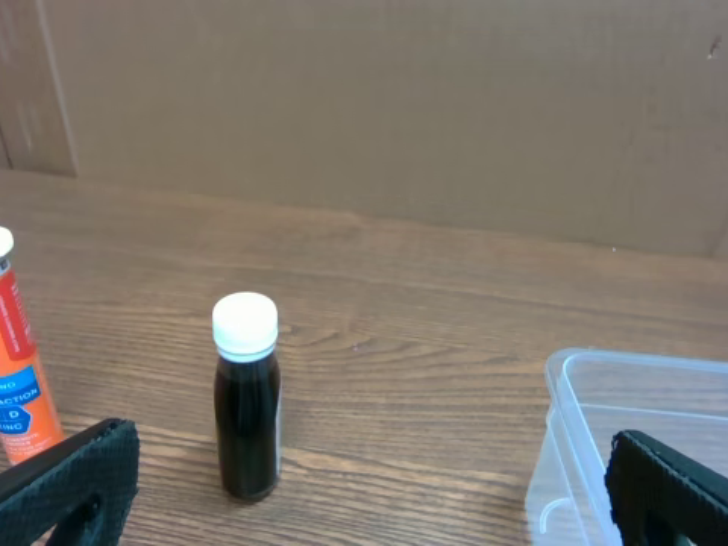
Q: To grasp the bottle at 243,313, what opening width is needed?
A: 3.1 cm or so.
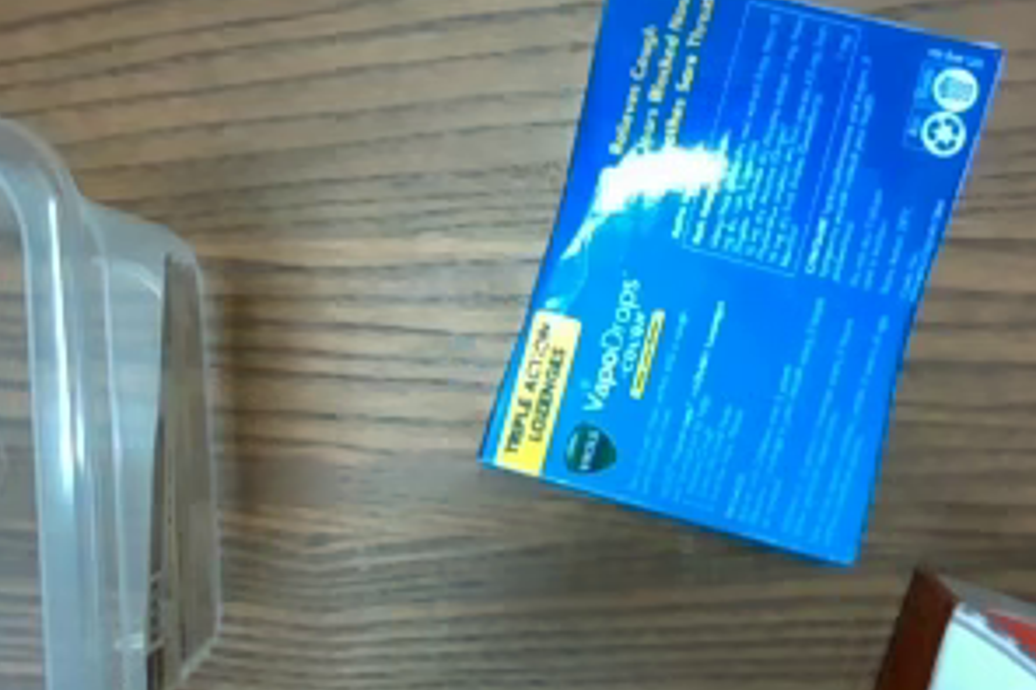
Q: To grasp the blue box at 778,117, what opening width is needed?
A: 7.5 cm or so.
